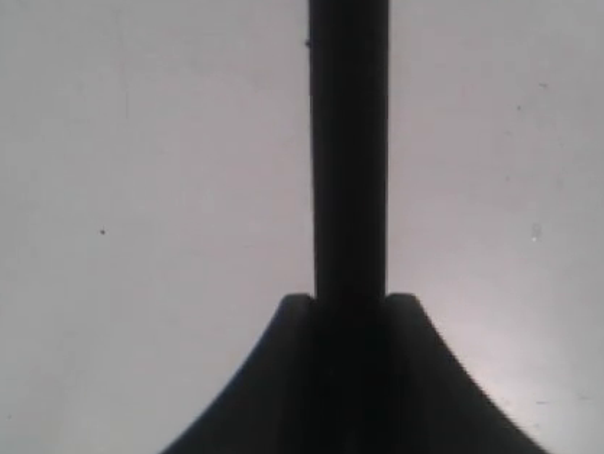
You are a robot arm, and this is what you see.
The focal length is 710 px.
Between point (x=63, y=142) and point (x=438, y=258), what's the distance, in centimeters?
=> approx. 13.8 centimeters
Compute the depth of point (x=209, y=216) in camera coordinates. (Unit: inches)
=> approx. 10.2 inches
